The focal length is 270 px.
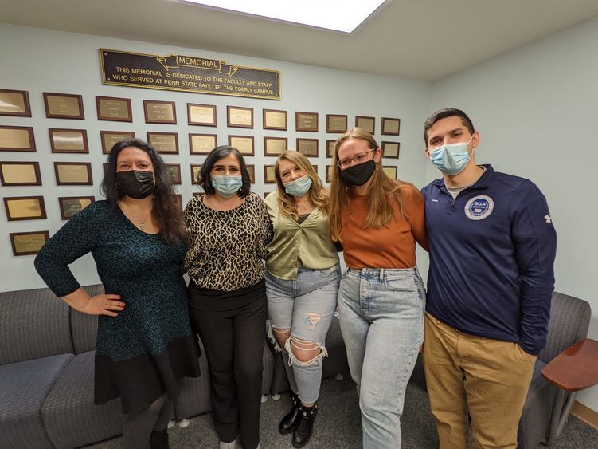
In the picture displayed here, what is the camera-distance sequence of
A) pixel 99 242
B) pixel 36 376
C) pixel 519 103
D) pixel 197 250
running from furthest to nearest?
1. pixel 519 103
2. pixel 36 376
3. pixel 197 250
4. pixel 99 242

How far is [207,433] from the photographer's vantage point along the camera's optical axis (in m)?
1.65

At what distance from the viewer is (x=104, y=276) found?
1.16 m

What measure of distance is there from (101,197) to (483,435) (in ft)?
8.67

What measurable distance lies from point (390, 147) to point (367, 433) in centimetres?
231

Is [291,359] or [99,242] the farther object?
[291,359]

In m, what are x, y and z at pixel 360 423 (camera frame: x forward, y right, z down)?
(1.70, 0.38, 1.24)

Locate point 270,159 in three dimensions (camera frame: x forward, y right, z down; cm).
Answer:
(232, -24, -56)

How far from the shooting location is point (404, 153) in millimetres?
2762

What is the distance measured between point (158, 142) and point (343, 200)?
1.48 metres

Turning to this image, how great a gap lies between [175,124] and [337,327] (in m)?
1.96

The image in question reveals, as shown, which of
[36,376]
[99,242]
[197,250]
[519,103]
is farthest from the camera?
[519,103]

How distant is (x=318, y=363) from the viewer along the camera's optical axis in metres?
1.49

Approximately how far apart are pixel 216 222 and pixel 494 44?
2.26 m

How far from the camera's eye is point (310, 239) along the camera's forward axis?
145 cm

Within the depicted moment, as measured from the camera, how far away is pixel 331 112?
7.95ft

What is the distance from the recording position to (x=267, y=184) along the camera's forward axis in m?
2.37

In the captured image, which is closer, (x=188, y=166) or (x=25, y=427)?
(x=25, y=427)

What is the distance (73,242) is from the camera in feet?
3.60

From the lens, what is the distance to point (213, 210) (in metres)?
1.37

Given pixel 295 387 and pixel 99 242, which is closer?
pixel 99 242

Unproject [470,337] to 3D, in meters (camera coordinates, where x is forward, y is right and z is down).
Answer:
(1.16, 0.73, 0.48)

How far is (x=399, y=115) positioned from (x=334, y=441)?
8.78 feet
